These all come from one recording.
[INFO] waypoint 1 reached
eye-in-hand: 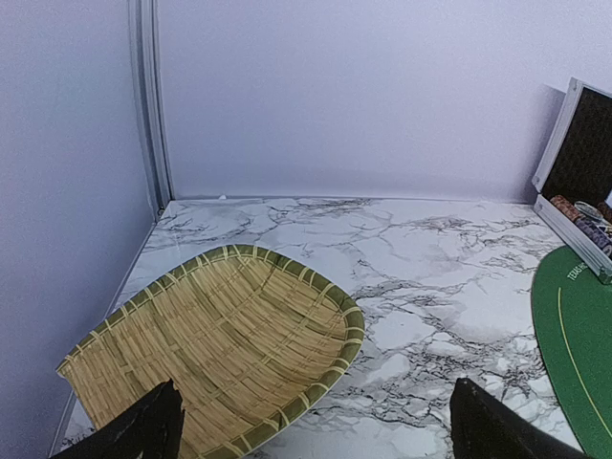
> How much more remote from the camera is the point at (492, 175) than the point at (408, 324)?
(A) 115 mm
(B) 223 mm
B
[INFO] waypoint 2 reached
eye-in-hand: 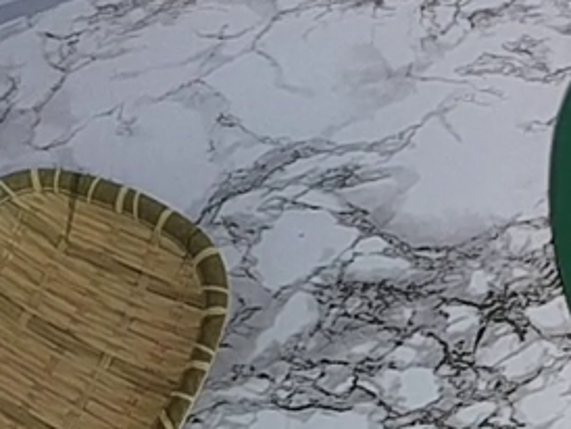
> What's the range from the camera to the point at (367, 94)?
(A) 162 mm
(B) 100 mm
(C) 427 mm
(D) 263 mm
C
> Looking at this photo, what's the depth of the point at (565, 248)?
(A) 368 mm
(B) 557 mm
A
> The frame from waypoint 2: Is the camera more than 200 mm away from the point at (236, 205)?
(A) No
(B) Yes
B
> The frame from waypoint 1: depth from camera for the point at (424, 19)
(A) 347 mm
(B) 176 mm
A
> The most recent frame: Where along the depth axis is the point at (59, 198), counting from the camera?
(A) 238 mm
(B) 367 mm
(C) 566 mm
B
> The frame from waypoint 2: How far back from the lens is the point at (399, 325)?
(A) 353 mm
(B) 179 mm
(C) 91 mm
A
